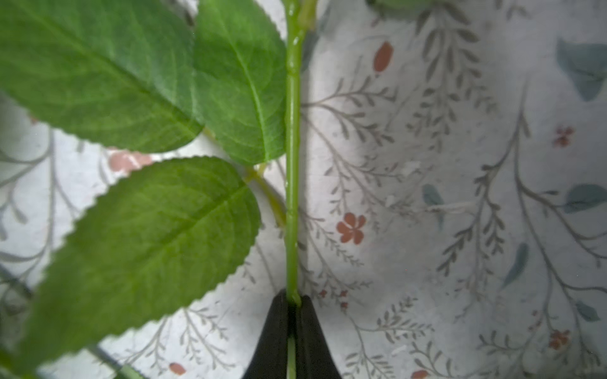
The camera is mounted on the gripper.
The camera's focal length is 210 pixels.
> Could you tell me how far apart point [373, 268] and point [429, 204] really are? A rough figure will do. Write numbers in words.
four centimetres
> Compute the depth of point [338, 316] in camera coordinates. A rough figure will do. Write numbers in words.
eleven centimetres
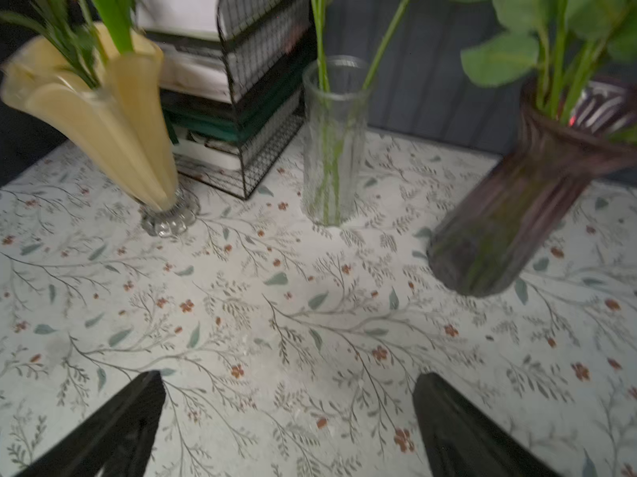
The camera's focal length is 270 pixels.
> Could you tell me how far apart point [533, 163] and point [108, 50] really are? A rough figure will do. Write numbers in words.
forty-three centimetres
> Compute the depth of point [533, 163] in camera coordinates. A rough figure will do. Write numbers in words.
twenty-four centimetres
